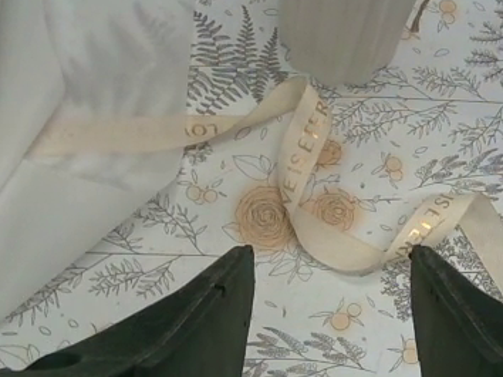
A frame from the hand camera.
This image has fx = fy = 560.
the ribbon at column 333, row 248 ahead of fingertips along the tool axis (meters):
0.11
